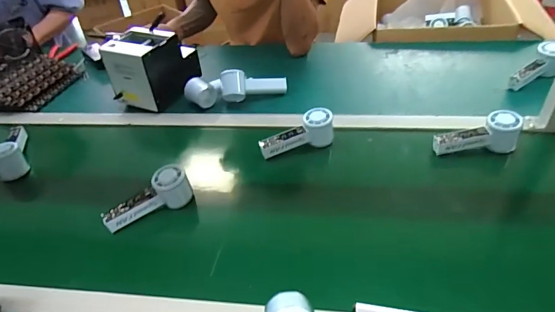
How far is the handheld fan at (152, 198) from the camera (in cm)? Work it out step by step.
Opposite edges: (101, 217), (188, 179)
Actual size ~ 16.5 cm
Apparent size = sqrt((188 - 101)**2 + (217 - 179)**2) = 95 px
Focal length ~ 390 px
Distance = focal length * actual size / apparent size = 390 * 16.5 / 95 = 67.7 cm
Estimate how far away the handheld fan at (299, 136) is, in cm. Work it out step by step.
Opposite edges: (258, 141), (333, 126)
Actual size ~ 15.2 cm
Apparent size = sqrt((333 - 258)**2 + (141 - 126)**2) = 76 px
Distance = focal length * actual size / apparent size = 390 * 15.2 / 76 = 78.0 cm
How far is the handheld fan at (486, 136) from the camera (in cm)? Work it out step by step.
Opposite edges: (434, 135), (520, 133)
Actual size ~ 16.0 cm
Apparent size = sqrt((520 - 434)**2 + (135 - 133)**2) = 86 px
Distance = focal length * actual size / apparent size = 390 * 16.0 / 86 = 72.6 cm
